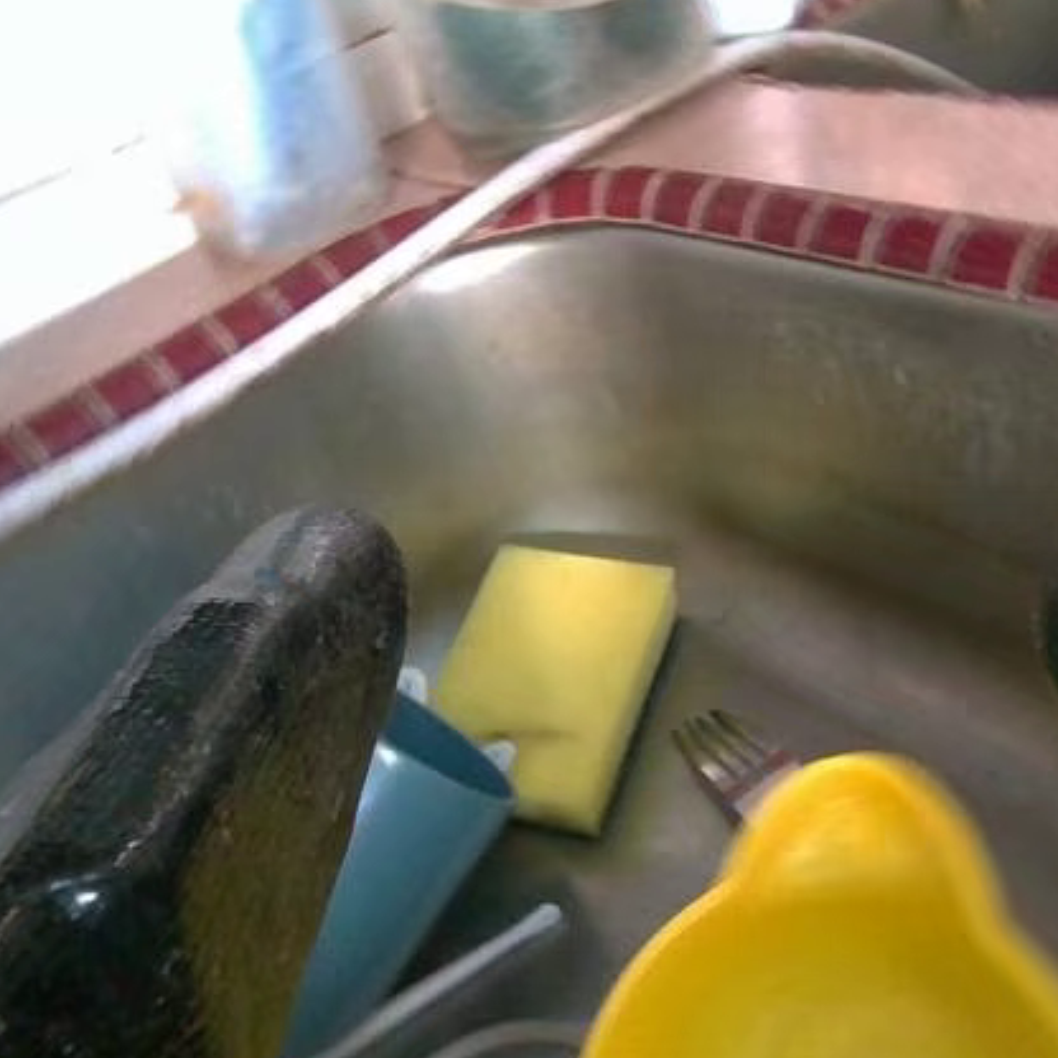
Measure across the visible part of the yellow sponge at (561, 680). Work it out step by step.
Actual size ≈ 6.7 cm
Edges: (456, 643), (638, 708)
Size in the image = √((638 - 456)² + (708 - 643)²) = 193 px
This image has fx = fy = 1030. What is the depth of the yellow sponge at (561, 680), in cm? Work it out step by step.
Depth = focal length × actual size / size in the image = 1030 × 6.7 / 193 = 35.8 cm
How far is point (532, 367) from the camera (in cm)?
34.1
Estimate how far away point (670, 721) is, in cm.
34.6
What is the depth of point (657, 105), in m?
0.34
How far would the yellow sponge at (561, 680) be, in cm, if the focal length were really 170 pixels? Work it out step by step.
Depth = focal length × actual size / size in the image = 170 × 6.7 / 193 = 5.9 cm
